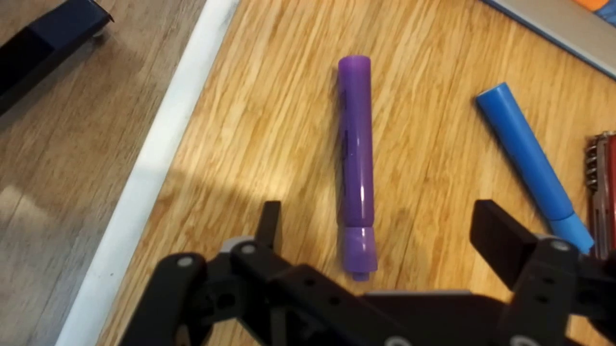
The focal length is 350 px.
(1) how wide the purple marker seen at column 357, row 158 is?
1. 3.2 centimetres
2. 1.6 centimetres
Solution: 2
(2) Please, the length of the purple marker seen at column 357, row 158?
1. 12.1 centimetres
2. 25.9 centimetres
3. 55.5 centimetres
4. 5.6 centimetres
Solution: 1
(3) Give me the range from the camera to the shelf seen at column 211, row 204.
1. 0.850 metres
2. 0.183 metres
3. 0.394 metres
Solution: 2
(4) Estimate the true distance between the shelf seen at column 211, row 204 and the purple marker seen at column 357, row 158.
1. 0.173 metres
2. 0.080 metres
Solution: 2
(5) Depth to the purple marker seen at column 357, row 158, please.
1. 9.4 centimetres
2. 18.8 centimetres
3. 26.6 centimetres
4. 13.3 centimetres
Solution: 2
